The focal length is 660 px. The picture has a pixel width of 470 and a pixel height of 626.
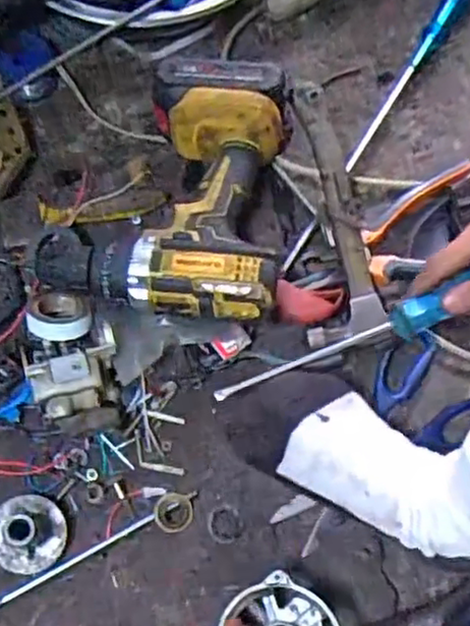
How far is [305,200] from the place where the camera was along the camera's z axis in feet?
2.117

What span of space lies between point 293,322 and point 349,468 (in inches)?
5.80

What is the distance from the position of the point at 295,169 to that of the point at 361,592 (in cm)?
37.7

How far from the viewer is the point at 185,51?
687 mm

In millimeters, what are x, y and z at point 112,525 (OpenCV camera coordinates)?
(-96, 166, 497)

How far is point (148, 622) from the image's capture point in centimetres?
47.0

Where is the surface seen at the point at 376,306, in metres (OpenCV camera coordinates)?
(0.115, -0.003, 0.558)

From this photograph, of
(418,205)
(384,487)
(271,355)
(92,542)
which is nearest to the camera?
(384,487)

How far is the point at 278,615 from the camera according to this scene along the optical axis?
45.2 centimetres

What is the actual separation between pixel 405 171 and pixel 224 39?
22.3 centimetres

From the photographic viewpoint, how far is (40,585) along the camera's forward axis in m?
0.471

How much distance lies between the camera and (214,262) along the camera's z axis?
517mm

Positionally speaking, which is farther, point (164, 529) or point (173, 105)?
point (173, 105)

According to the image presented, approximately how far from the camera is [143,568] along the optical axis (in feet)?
1.596

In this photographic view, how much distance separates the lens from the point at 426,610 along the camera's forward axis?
47.3cm

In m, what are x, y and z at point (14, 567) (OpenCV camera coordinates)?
(-0.164, 0.190, 0.464)

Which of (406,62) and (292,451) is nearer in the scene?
(292,451)

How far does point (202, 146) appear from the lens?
59.5 centimetres

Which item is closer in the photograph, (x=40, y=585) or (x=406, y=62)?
(x=40, y=585)

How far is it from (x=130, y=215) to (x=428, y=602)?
0.399m

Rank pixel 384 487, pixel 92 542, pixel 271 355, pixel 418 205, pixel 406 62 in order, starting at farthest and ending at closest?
pixel 406 62
pixel 418 205
pixel 271 355
pixel 92 542
pixel 384 487

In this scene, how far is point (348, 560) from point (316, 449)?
4.27 inches

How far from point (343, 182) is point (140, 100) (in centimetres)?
21.7
